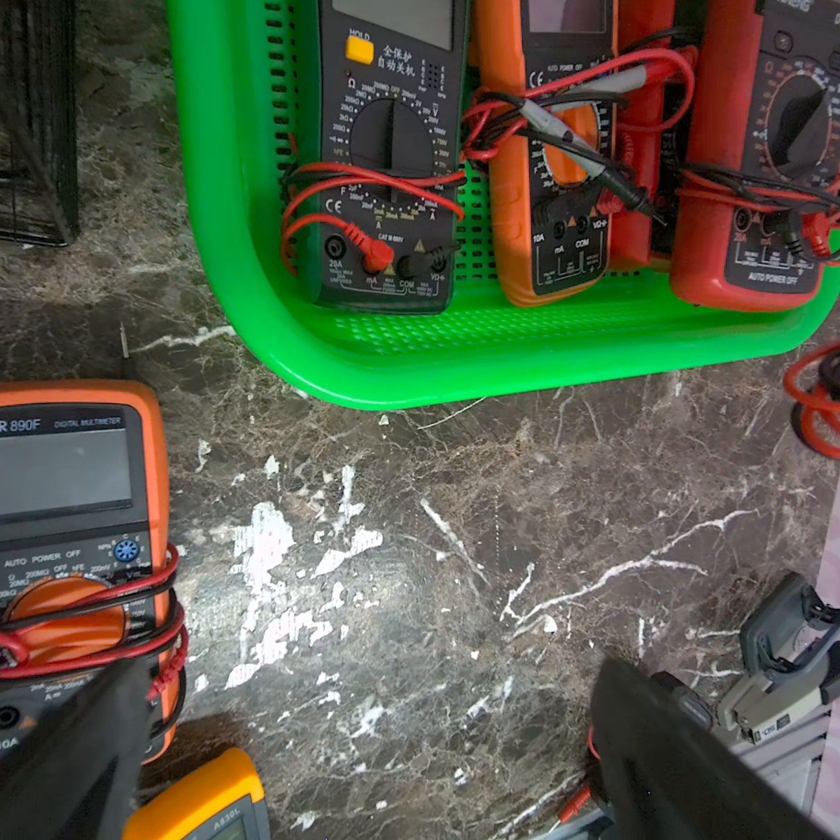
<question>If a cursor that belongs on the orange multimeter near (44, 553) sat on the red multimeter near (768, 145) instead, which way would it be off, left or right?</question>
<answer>right</answer>
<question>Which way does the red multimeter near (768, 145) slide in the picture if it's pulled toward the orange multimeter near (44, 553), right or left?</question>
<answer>left</answer>
